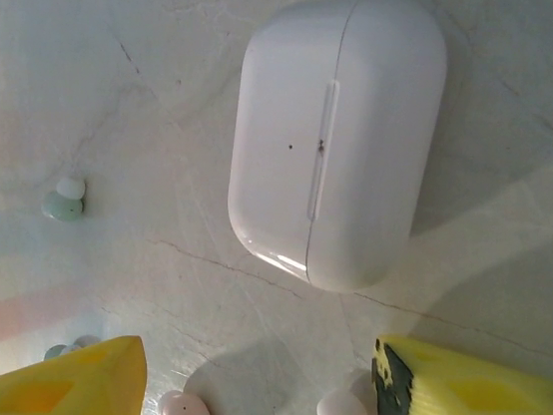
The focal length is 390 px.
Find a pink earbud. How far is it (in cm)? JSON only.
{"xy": [184, 412], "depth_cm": 13.4}
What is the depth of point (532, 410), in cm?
6.0
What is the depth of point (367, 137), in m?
0.068
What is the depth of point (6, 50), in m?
0.230
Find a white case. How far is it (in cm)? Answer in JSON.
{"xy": [343, 73], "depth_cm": 6.8}
